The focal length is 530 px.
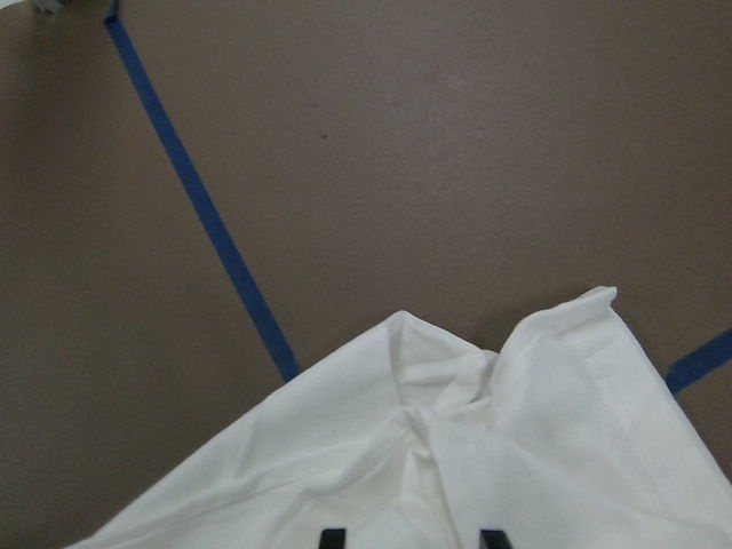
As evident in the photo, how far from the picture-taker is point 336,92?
28.9 centimetres

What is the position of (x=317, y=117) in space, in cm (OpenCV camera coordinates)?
(-2.7, -8.4, 28.6)

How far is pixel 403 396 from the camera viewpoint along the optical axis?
229 mm

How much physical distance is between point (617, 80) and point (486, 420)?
0.176m

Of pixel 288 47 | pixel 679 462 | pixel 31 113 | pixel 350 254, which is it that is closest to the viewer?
pixel 679 462

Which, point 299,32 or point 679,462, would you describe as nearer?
point 679,462

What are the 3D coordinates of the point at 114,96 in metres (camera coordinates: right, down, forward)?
(-0.152, -0.106, 0.319)

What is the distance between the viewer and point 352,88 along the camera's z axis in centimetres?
28.8

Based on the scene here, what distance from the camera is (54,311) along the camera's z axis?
11.06 inches

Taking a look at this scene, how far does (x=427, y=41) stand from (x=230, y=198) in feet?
0.447

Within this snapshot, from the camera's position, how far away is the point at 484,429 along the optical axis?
0.216m

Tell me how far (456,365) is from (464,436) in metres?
0.030

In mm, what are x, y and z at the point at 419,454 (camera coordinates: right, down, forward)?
(22, 76, 220)

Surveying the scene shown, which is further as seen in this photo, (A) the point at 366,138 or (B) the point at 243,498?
(A) the point at 366,138

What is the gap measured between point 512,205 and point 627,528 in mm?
141

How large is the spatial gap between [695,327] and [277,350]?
7.17 inches

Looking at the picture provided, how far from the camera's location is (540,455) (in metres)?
0.209

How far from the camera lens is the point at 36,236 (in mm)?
298

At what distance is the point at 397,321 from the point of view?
24.0 centimetres

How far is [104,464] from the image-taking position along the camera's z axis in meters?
0.249

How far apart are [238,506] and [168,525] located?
3.2 centimetres

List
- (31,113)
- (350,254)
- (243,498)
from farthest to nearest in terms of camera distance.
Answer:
1. (31,113)
2. (350,254)
3. (243,498)

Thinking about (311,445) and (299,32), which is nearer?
(311,445)
